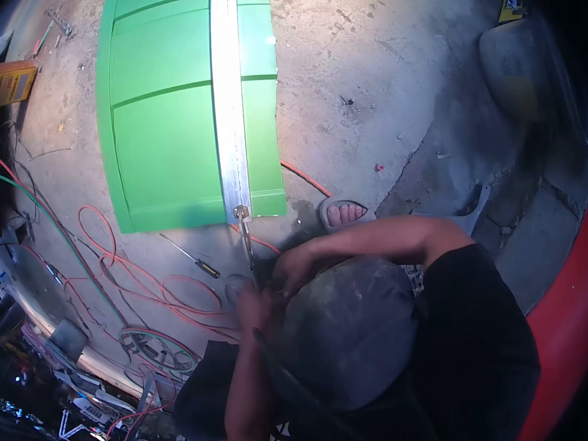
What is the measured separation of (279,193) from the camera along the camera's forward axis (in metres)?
0.436

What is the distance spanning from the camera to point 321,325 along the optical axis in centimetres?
15.9

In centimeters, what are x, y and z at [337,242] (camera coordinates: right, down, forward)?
(7.5, 3.8, 38.5)

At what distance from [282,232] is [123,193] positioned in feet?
1.254

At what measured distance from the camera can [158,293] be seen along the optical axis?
659mm

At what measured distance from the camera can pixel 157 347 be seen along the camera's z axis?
0.846 m

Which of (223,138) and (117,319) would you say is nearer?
(223,138)

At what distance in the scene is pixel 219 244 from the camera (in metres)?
0.564

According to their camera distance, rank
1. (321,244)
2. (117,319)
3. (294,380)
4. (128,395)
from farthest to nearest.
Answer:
(128,395)
(117,319)
(321,244)
(294,380)

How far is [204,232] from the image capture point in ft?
1.802

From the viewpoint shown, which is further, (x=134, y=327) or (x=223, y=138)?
(x=134, y=327)

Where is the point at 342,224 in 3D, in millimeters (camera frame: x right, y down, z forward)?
(110, 9, 506)

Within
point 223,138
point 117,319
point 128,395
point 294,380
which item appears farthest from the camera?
point 128,395

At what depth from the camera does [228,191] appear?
0.394 metres

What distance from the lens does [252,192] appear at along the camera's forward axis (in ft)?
1.394

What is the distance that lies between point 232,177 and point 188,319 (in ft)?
2.039

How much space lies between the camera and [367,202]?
0.509m

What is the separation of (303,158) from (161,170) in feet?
0.974

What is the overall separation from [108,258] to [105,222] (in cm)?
15.1

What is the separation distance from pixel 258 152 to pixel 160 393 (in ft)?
6.912

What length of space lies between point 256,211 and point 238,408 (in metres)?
0.379

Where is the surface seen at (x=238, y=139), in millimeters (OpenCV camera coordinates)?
(-93, -140, 359)

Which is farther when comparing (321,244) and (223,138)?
(321,244)
